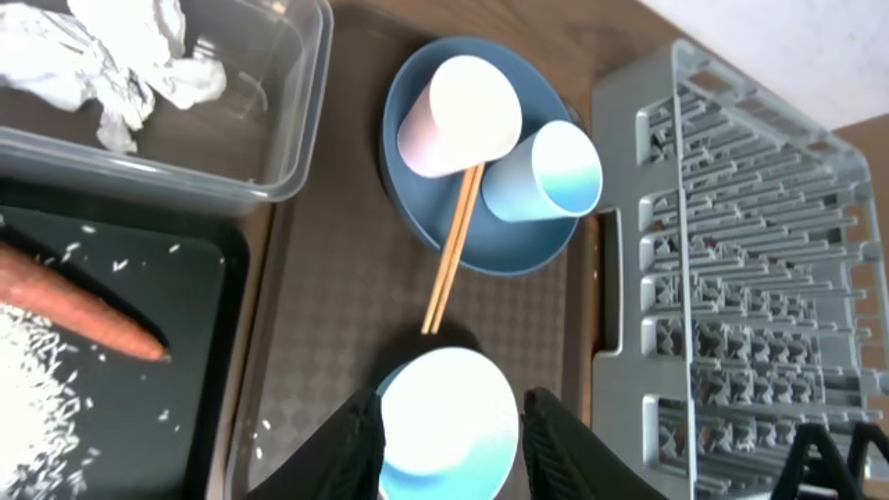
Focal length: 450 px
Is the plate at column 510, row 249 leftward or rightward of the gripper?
right
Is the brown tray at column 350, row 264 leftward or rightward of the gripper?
left
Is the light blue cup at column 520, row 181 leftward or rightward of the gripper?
right
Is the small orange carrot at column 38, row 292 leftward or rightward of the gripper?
left
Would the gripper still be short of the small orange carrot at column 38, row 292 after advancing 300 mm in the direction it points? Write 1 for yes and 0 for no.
0
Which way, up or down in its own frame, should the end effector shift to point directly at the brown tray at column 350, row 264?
down
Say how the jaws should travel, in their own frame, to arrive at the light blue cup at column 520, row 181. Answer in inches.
right: 2.3; down: 1.5; forward: 11.0
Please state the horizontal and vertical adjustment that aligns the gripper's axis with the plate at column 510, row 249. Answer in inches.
right: 2.2; down: 4.1
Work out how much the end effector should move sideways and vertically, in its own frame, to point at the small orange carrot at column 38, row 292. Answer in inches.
left: 8.5; down: 2.0
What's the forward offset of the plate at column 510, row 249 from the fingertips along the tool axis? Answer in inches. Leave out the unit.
11.5
